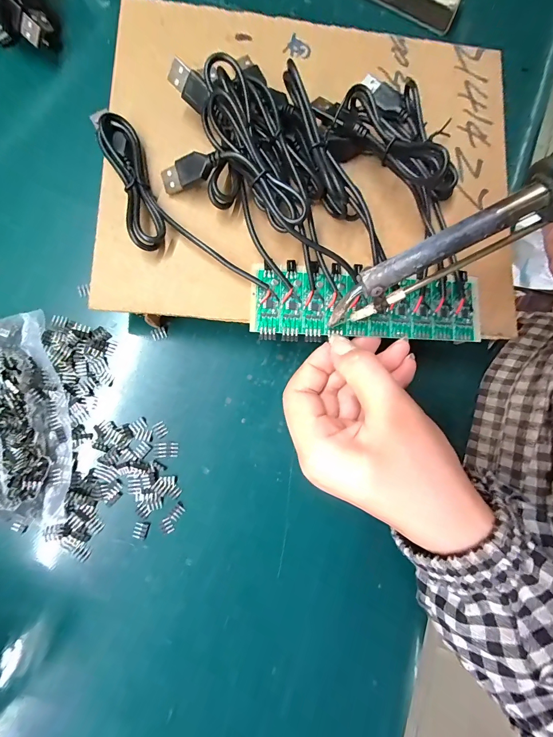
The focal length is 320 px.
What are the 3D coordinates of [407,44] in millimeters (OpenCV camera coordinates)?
(90, -223, 222)

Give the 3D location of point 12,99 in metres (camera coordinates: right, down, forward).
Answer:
(-0.185, -0.189, 0.227)

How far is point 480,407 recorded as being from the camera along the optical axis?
290mm

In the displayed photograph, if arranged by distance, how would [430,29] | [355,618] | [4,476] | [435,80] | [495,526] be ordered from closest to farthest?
1. [495,526]
2. [4,476]
3. [435,80]
4. [430,29]
5. [355,618]

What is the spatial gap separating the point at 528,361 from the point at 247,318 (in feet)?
0.834

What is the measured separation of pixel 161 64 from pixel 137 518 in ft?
0.944

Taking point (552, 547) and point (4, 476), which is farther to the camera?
point (4, 476)

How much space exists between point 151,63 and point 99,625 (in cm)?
35.1

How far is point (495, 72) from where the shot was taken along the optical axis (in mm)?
227

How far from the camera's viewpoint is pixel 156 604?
0.199 m

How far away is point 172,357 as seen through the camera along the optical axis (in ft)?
0.709

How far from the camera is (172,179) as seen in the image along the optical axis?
186 millimetres

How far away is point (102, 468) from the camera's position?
0.203 meters

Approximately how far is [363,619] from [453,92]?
0.574m

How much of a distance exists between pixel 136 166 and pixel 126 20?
108mm

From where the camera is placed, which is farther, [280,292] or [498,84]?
[498,84]

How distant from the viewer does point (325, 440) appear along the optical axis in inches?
6.34

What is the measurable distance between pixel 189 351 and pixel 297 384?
0.264 feet

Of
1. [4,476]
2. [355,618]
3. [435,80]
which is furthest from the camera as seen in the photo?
[355,618]

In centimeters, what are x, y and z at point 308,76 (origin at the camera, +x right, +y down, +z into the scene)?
(2.2, -19.8, 21.8)

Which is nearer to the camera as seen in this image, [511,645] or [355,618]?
[511,645]

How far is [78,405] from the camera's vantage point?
20.5 centimetres

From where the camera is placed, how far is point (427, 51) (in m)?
0.225
